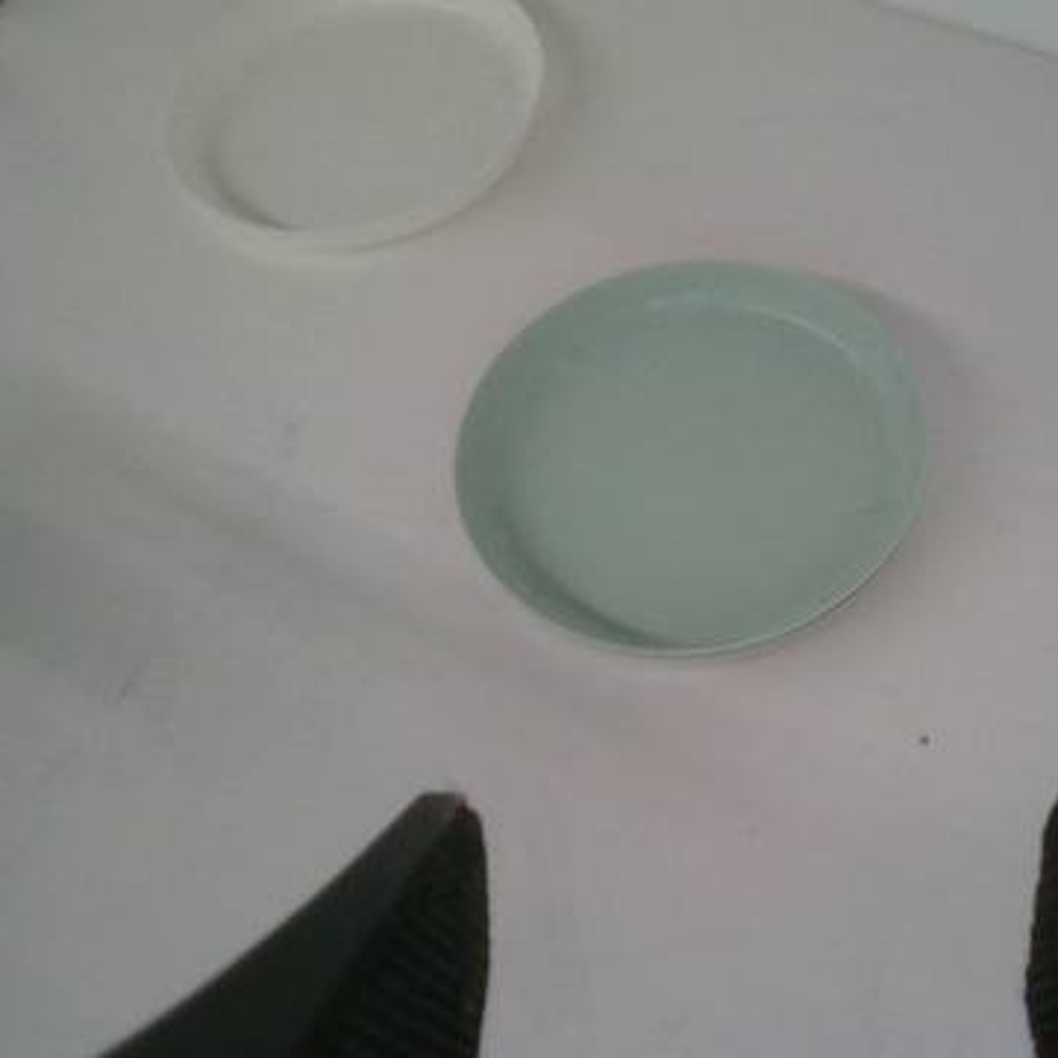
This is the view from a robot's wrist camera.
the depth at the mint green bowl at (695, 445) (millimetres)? 534 mm
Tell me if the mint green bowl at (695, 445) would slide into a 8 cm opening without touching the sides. nope
